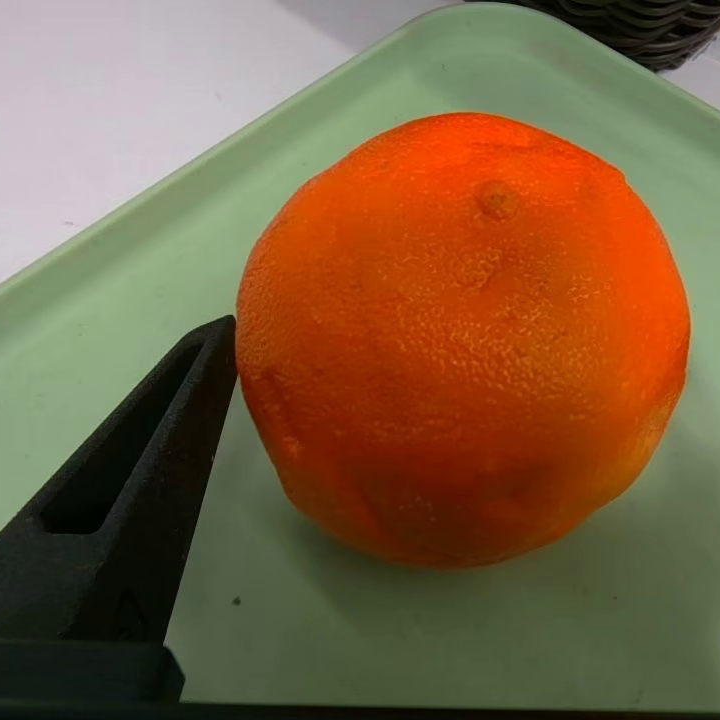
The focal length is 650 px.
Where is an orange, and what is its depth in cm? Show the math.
Position in the image: (466, 341)
Opposite edges: (258, 430), (669, 248)
Size in the image = sqrt((669 - 258)^2 + (430 - 248)^2) = 449 px
True size ≈ 6.3 cm
Depth = focal length * true size / size in the image = 650 * 6.3 / 449 = 9.1 cm
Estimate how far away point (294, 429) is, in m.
0.092
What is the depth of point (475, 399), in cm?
8.3
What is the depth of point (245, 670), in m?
0.123
